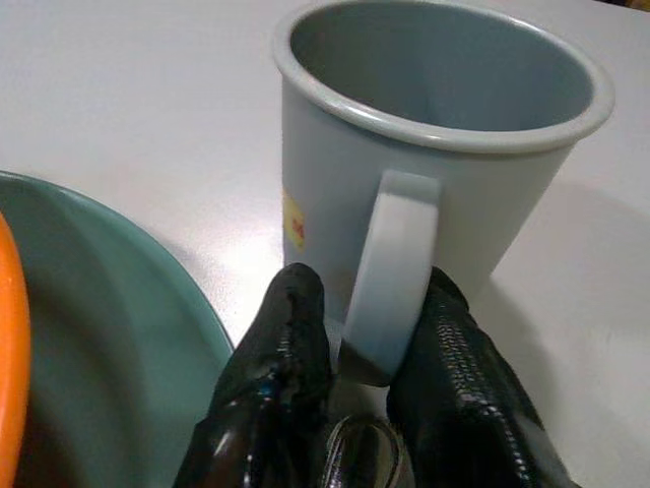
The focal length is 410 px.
what is distance of the spot at pixel (397,325) to the camera
Give it in inches.
Answer: 2.7 in
Which of the spot at pixel (260,268) or the spot at pixel (409,134) is the shorter distance from the camera?
Answer: The spot at pixel (409,134)
Next, the distance between the spot at pixel (618,406) and the spot at pixel (476,167). Give it in inches.
Answer: 4.7 in
How far from the camera would you say the spot at pixel (476,167) is in inches?
Answer: 3.2 in
So how far away from us is the spot at pixel (89,358) in this picture in inches?
Answer: 5.0 in
If I'm looking through this camera, how far away is the spot at pixel (347,372) in inches?
Answer: 2.9 in
what depth is the spot at pixel (618,406) at
Give it in inches.
Answer: 5.6 in
